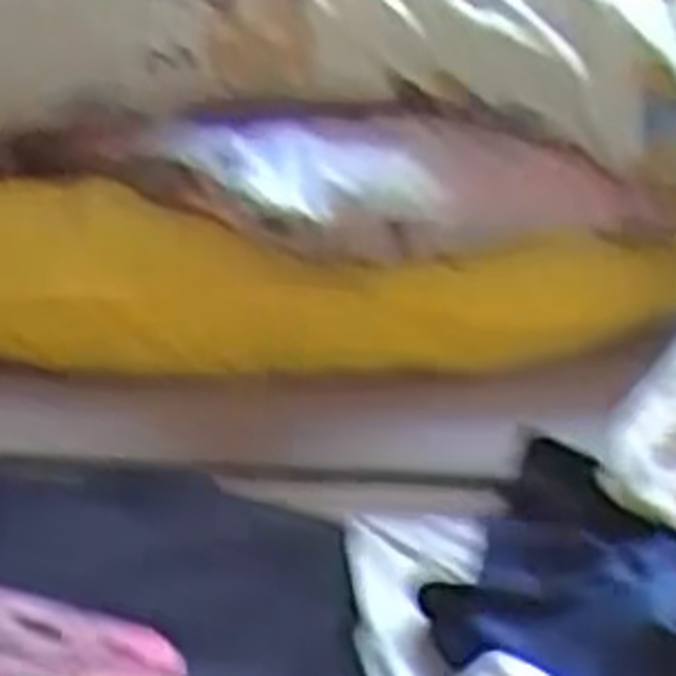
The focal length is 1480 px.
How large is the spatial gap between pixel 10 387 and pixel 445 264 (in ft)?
1.09

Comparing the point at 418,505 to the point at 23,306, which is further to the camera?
the point at 23,306

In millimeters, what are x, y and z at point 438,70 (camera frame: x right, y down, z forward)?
(65, -178, 1038)

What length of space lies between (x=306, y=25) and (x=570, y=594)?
17.74 inches

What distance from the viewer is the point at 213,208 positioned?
3.351 ft

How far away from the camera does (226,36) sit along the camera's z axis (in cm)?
104.4

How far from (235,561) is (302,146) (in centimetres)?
32.4

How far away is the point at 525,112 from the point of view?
1058 mm

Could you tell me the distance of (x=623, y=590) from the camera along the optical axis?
2.441ft

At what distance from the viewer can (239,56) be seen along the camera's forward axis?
106.2 centimetres

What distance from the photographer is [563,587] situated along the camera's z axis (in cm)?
78.4

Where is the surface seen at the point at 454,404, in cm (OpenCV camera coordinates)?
(8.4, 5.0, 110.1)

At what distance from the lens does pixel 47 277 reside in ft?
3.54

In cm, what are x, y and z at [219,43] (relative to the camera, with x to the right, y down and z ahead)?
(-8.4, -20.3, 105.7)

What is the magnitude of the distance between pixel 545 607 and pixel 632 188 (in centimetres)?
38.4

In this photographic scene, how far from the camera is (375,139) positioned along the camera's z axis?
1035mm

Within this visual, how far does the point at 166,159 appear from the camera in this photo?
3.512ft

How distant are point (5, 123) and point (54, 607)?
1.832 ft

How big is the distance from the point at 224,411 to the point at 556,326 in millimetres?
247
